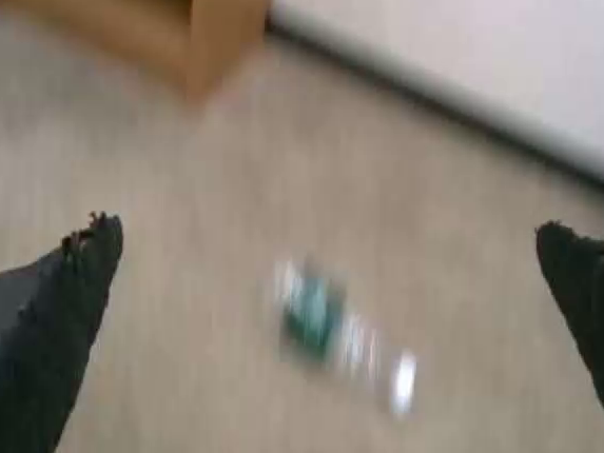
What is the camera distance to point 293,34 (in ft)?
3.606

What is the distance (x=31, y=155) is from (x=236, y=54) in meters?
0.414

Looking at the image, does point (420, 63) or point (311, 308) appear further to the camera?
point (420, 63)

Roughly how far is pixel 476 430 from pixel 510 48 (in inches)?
23.84

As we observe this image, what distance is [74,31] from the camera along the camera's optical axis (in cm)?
88.6

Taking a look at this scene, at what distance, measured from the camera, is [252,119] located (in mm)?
890

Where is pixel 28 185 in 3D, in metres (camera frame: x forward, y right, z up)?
(0.646, -0.350, 0.039)

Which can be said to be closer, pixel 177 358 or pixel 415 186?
pixel 177 358

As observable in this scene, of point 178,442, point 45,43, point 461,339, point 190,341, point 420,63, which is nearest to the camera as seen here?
point 178,442

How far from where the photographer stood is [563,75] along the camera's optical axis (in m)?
0.959

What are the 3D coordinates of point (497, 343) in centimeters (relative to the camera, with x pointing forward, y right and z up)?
(68.6, 26.0, -11.8)

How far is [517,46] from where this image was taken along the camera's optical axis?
0.966 metres

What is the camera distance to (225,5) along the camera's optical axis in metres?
0.869

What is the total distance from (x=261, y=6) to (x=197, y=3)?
267 mm

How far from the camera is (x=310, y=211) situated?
2.506 ft

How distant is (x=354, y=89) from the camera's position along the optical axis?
1.065 metres

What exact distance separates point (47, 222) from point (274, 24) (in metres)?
0.636

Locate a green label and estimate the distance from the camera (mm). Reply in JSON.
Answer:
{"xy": [312, 316], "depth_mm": 557}
